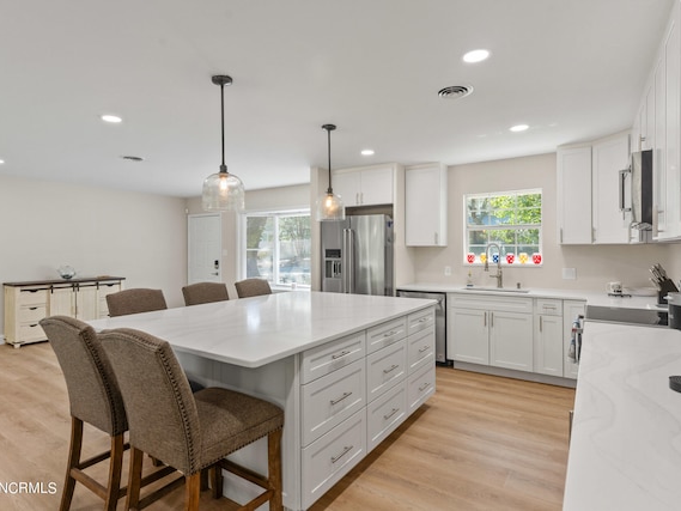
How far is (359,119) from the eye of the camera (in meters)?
3.10

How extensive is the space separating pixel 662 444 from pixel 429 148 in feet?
11.5

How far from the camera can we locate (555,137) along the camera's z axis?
3.61 metres

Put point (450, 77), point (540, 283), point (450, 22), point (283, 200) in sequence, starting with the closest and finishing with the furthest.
point (450, 22) → point (450, 77) → point (540, 283) → point (283, 200)

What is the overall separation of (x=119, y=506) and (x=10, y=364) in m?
3.55

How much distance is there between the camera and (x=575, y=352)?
288cm

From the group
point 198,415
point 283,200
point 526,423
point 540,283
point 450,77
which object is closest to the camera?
point 198,415

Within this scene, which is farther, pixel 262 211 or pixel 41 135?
pixel 262 211

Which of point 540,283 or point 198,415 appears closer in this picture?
point 198,415

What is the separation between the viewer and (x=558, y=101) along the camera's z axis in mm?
2754

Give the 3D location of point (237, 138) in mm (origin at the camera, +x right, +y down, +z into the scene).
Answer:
(-957, -1086, 3567)

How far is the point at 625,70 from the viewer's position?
229 cm

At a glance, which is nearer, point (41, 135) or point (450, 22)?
point (450, 22)

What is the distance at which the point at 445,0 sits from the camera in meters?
1.64

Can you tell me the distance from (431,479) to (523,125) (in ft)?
9.12

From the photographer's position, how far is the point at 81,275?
601cm

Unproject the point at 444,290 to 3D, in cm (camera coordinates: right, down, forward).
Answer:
(114, 38, 429)

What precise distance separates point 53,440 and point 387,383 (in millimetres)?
2328

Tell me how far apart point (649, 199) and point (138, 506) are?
9.17 ft

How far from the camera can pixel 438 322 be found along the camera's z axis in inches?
171

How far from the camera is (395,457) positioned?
8.07 ft

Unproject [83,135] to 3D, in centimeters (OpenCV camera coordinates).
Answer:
(-234, -109, 347)

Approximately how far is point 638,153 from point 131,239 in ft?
22.8
